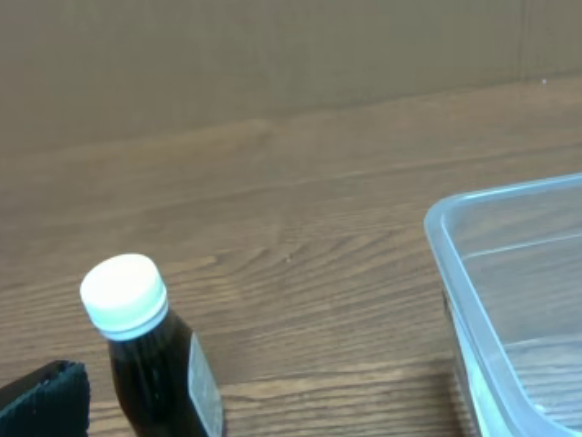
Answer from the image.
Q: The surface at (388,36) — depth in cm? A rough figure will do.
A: 56 centimetres.
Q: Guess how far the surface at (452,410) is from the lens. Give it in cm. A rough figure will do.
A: 26 centimetres.
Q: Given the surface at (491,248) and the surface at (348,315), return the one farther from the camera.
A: The surface at (348,315).
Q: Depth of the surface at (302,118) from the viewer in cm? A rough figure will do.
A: 59 centimetres.
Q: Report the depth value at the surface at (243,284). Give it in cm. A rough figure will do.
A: 37 centimetres.
